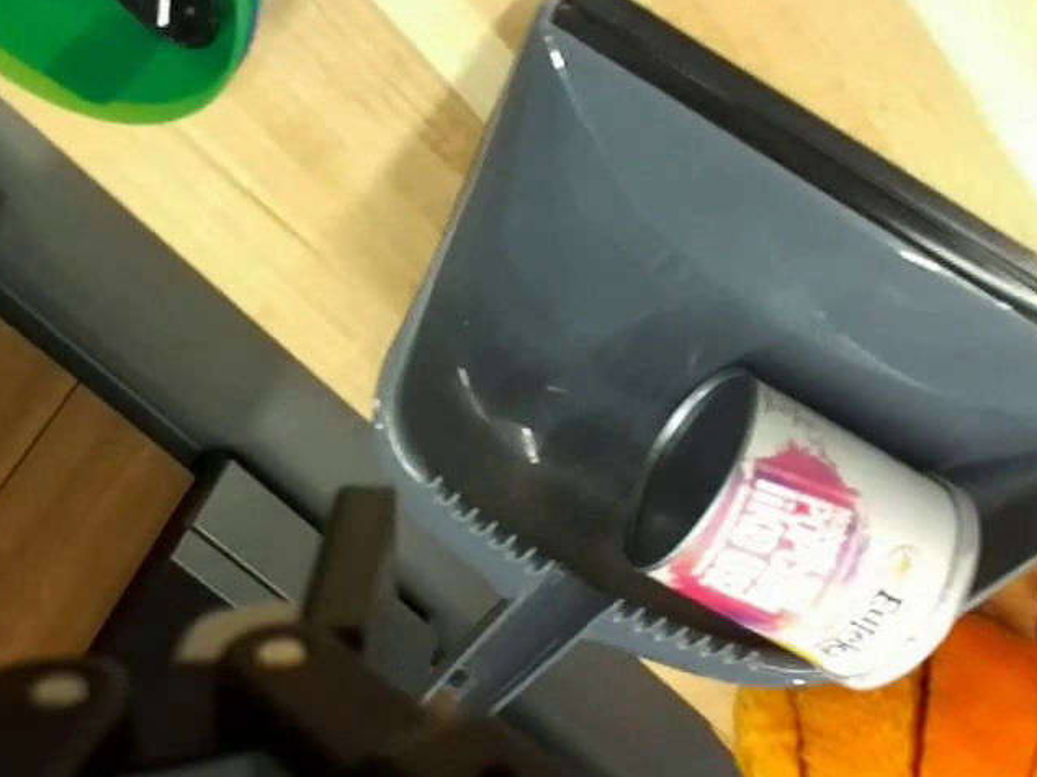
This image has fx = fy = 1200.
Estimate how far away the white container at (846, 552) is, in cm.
38.7
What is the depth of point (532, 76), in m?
0.343
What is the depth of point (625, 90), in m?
0.340
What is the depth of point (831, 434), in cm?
39.0
